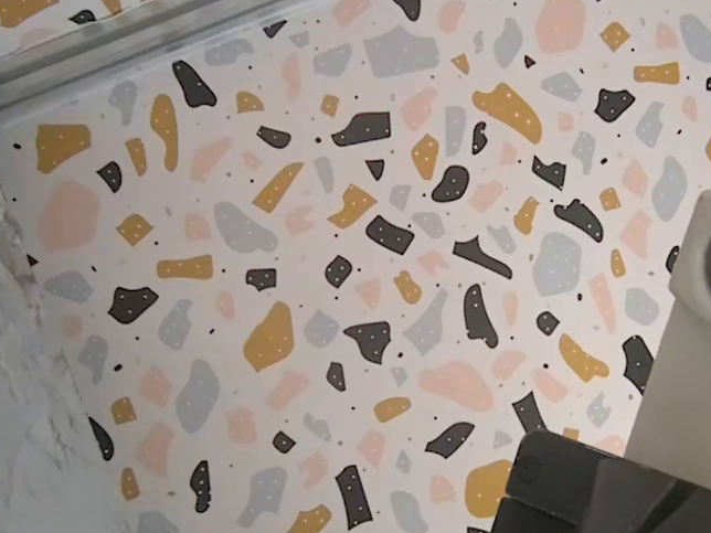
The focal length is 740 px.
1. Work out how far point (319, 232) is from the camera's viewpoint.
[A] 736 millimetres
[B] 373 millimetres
A
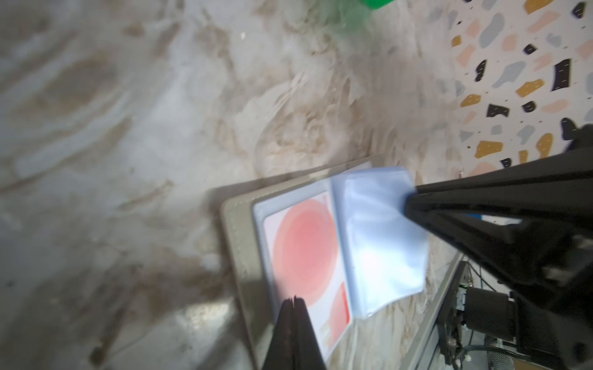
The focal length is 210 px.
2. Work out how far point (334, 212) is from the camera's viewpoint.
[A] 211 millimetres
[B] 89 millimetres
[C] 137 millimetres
C
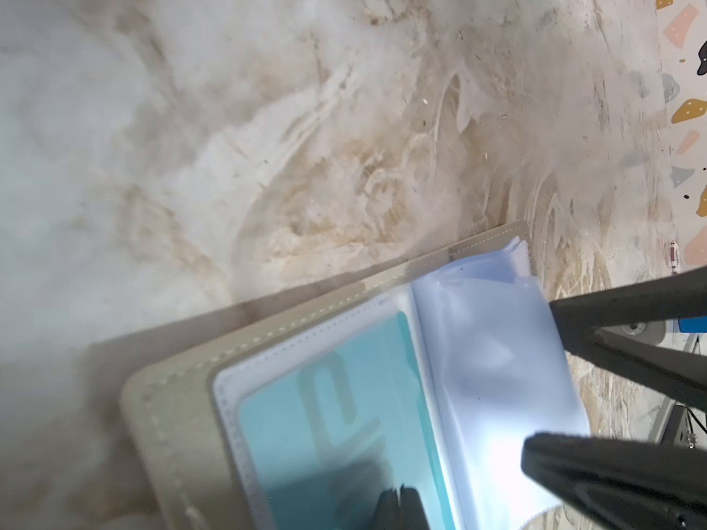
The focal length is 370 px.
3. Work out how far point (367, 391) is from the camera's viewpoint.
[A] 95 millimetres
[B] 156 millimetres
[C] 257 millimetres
A
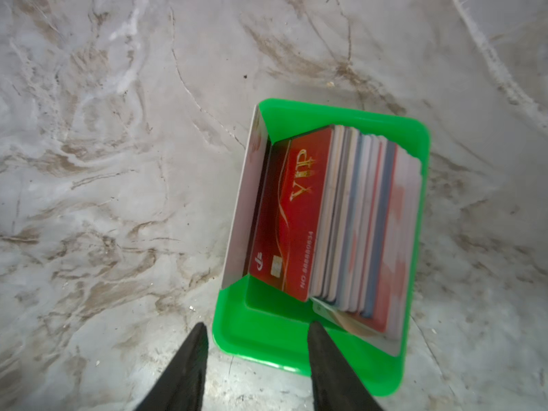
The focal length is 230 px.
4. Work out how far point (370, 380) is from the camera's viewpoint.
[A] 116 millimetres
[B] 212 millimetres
A
